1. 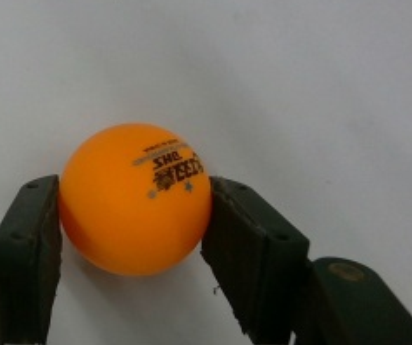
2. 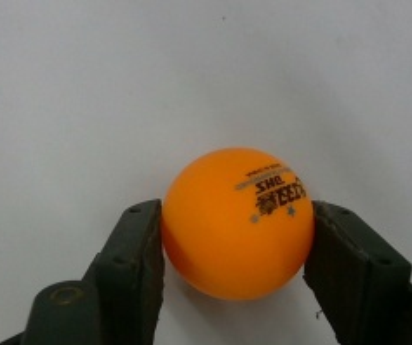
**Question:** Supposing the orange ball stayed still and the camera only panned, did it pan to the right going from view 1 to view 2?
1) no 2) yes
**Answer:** 1

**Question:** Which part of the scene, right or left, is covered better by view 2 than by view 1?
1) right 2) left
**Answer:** 2

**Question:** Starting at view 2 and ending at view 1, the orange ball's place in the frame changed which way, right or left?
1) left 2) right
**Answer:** 1

